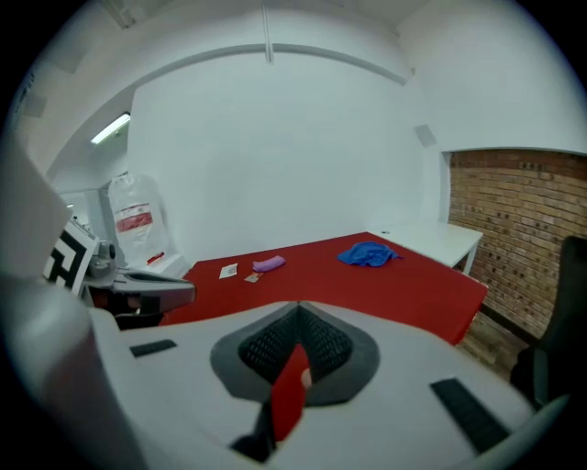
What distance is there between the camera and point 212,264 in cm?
72.6

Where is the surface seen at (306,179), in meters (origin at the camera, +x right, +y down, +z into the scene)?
(0.060, -0.330, 0.803)

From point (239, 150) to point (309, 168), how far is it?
0.420m

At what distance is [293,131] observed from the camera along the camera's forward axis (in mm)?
714

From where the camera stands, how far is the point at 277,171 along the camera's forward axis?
75.7 centimetres

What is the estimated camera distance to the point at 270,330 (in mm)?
73

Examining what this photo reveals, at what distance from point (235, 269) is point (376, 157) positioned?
117.1cm

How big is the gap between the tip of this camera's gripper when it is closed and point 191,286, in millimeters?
140

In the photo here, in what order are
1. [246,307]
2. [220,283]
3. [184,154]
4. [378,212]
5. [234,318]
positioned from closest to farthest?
[234,318], [246,307], [220,283], [184,154], [378,212]

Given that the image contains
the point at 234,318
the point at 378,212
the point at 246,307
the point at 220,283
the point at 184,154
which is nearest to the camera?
the point at 234,318

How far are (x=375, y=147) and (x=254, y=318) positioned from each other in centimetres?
118.4

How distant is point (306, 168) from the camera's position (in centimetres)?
78.6

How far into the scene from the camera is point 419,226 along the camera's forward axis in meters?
0.915

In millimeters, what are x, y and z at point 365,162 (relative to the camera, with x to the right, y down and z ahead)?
(479, -503, 847)

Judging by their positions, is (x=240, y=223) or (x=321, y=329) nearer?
(x=321, y=329)

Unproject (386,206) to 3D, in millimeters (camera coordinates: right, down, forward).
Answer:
(702, -220, 965)

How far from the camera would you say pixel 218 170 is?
0.684 m

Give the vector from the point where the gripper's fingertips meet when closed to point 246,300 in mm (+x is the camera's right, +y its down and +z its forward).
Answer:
(-167, 176, 329)

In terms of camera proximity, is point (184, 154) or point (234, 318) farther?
point (184, 154)

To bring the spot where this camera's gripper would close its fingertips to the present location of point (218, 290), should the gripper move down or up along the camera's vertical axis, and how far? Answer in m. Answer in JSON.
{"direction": "down", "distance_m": 0.174}

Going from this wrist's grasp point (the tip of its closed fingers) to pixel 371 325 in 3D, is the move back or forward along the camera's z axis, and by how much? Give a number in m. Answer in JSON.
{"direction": "back", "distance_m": 0.041}

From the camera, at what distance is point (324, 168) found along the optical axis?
0.806m

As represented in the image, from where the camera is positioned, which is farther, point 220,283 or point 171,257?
point 171,257

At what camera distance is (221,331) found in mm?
58

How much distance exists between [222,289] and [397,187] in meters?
1.345

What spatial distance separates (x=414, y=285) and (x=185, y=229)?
45.46 inches

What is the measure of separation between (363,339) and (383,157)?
1.199 meters
